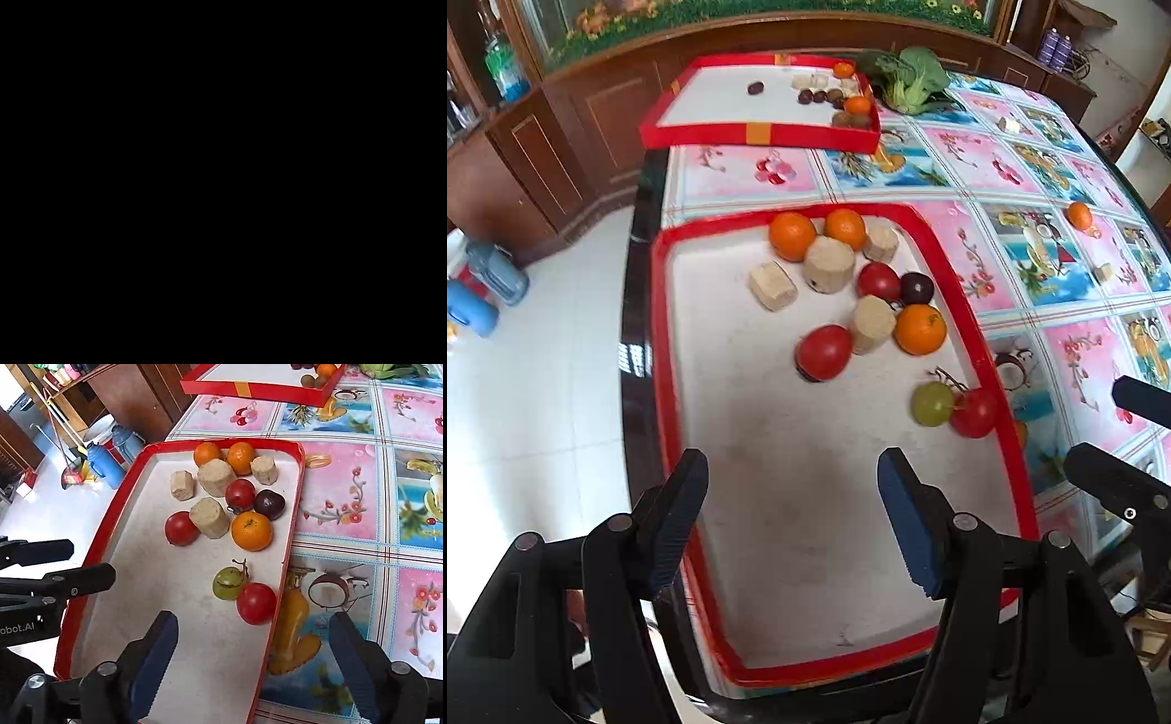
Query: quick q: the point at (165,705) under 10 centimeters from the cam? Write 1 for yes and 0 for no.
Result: 0
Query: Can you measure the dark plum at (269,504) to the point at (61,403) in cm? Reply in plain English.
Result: Straight-line distance, the dark plum at (269,504) to the point at (61,403): 207.5 centimeters.
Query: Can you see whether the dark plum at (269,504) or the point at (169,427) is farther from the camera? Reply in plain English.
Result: Of the pair the dark plum at (269,504) and the point at (169,427), the one farther out is the point at (169,427).
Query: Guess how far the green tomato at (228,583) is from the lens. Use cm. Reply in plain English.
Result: The distance from the camera to the green tomato at (228,583) is 21.2 centimeters.
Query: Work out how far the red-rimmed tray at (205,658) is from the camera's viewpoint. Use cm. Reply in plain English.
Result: The distance from the camera to the red-rimmed tray at (205,658) is 20.7 centimeters.
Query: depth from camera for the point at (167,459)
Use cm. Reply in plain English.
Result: Relative to the camera, the point at (167,459) sits at a depth of 33.8 centimeters.
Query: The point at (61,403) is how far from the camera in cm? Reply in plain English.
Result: The distance between the lens and the point at (61,403) is 153.0 centimeters.
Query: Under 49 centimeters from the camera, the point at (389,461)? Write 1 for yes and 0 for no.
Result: 1
